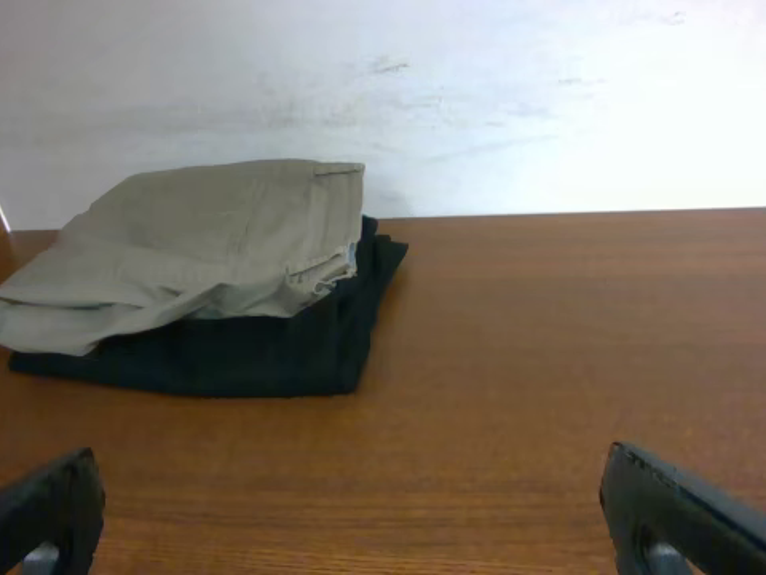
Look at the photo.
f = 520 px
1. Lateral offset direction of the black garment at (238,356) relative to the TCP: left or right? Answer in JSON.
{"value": "left"}
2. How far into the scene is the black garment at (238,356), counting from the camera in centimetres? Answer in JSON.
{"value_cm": 36.4}
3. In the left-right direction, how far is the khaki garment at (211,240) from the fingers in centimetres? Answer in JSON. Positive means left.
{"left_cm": 12.5}
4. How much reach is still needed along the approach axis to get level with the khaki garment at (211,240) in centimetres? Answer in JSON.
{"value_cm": 35.0}
